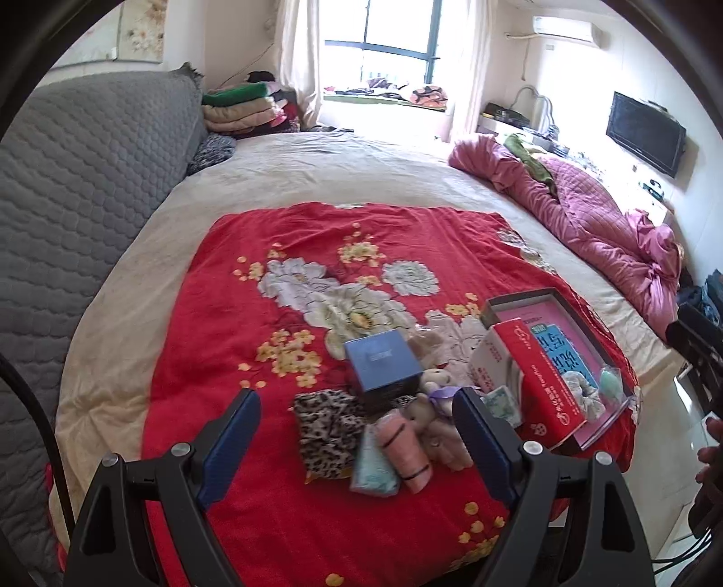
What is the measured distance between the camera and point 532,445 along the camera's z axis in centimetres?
7.1

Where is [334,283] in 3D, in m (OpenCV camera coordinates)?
(-0.045, -0.059, 0.502)

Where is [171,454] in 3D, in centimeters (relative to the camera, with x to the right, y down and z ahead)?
(-5.9, 4.4, 6.5)

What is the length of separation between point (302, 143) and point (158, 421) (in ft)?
4.69

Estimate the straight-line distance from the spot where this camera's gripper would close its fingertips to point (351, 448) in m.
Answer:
0.17

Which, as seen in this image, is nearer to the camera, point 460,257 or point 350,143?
point 460,257

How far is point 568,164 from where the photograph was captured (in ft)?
2.85

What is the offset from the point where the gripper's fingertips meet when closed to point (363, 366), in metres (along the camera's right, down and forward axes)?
(0.006, 0.024, 0.185)

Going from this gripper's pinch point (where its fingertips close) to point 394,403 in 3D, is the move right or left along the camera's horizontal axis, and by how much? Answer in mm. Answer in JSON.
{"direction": "right", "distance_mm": 43}

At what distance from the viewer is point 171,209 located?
67.4cm

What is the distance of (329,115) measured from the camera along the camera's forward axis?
7.260 feet

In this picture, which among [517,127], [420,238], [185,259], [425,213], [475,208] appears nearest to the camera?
[185,259]

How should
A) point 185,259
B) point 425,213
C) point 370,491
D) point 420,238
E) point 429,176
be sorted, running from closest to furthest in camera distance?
1. point 370,491
2. point 185,259
3. point 420,238
4. point 425,213
5. point 429,176

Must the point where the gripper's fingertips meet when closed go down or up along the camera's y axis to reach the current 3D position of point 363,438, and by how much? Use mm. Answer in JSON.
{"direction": "down", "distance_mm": 96}

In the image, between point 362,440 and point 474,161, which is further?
point 474,161

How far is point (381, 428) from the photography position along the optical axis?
268mm

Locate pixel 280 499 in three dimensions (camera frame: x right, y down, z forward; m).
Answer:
(-0.084, 0.198, 0.243)

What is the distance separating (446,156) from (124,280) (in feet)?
5.02

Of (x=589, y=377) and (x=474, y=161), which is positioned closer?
(x=589, y=377)

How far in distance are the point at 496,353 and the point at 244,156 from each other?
1.33 metres

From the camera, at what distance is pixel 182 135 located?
89.9cm

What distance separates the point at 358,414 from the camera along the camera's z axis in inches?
11.66

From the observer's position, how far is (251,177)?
0.85 metres

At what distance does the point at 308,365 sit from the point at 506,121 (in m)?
3.49

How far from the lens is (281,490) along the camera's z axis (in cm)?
25.1

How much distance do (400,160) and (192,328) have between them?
1134 mm

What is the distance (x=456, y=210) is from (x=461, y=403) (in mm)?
775
